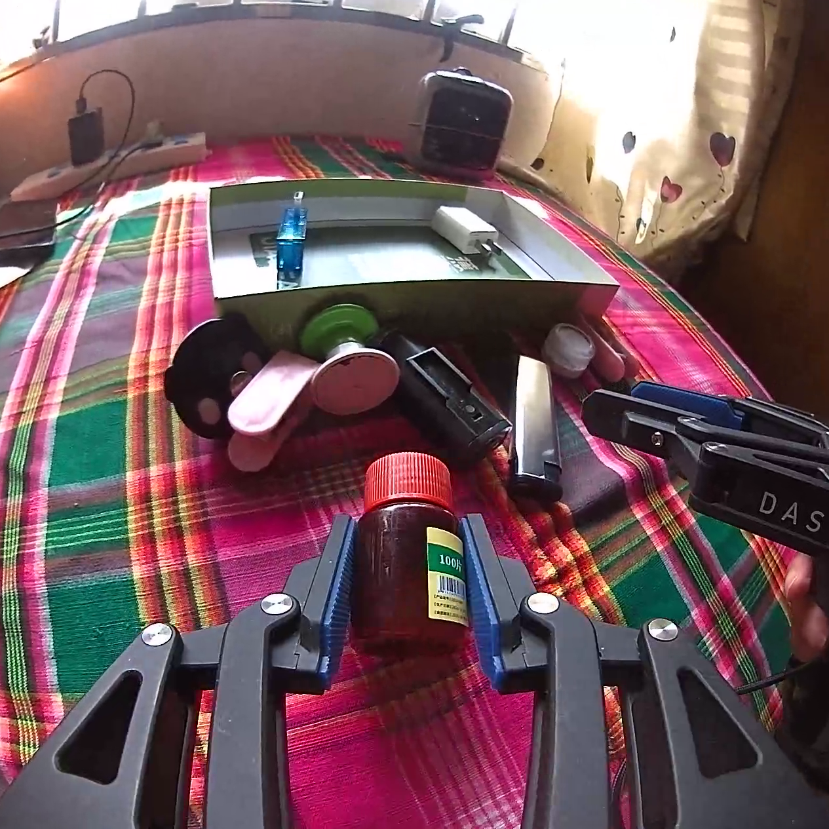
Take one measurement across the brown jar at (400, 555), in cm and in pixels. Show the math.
True span ≈ 2.9 cm
Edge pixels: (354, 555), (462, 555)
Span in the image = 462 - 354 = 108 px
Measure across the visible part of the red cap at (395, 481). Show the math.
True span ≈ 2.6 cm
Edge pixels: (365, 481), (450, 482)
Span in the image = √((450 - 365)² + (482 - 481)²) = 85 px
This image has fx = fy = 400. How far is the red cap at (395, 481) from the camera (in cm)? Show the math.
Distance = focal length · true span / span in the image = 400 · 2.6 / 85 = 12.2 cm
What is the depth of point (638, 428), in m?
0.133
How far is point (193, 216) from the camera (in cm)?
25.0
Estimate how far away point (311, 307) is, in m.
0.155
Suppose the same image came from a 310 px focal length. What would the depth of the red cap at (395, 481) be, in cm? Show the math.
Distance = focal length · true span / span in the image = 310 · 2.6 / 85 = 9.5 cm
